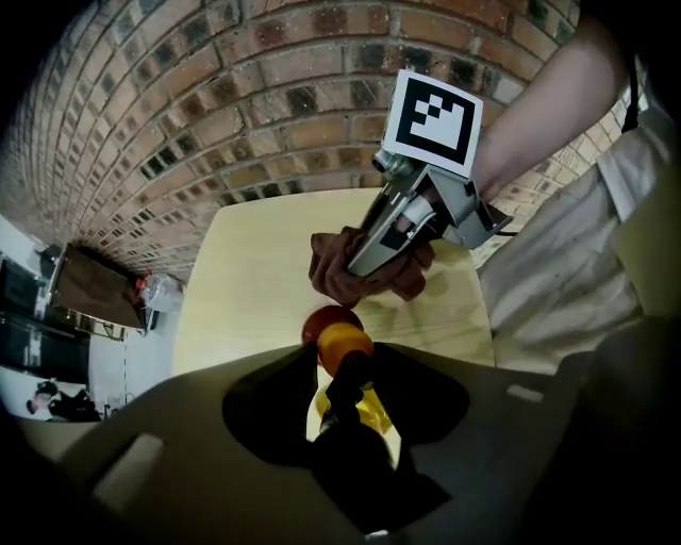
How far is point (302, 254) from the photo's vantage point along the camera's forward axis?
0.296 meters

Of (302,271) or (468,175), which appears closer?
(468,175)

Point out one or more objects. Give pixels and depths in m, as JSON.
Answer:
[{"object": "bottle", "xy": [344, 344], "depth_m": 0.088}, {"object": "counter", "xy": [246, 286], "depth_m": 0.277}]

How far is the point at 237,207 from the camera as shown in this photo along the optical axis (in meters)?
0.376

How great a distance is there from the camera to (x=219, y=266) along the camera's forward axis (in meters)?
0.302

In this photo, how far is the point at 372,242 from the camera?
14.1cm

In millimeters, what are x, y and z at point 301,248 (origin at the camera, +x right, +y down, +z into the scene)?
(-79, -38, 301)

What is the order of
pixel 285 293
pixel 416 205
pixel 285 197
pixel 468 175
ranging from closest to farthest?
1. pixel 468 175
2. pixel 416 205
3. pixel 285 293
4. pixel 285 197

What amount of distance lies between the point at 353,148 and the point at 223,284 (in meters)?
0.378

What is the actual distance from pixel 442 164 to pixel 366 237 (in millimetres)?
92

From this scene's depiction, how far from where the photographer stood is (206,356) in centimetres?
22.4

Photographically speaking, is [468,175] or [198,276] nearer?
[468,175]

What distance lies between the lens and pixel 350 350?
0.085 metres

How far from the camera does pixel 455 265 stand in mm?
261

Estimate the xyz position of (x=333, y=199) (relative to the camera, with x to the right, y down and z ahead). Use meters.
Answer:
(-0.021, -0.159, 0.351)

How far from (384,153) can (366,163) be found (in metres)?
0.203

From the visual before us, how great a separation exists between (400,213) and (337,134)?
0.799 ft

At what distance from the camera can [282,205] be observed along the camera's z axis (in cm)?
35.8
